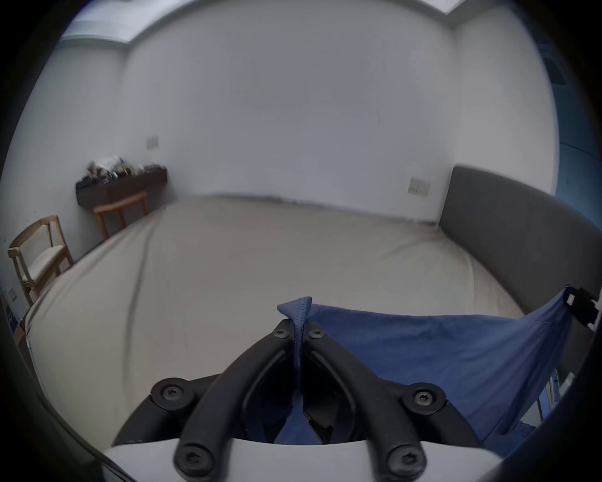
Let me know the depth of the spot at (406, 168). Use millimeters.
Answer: 1024 millimeters
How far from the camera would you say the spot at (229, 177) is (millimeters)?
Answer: 1177 millimeters
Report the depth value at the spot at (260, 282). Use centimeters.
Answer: 48.6 centimeters
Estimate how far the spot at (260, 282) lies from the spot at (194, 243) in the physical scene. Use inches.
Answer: 13.9 inches
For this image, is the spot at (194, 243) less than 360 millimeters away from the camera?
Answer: no
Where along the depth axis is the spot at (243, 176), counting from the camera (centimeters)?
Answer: 116.7 centimeters
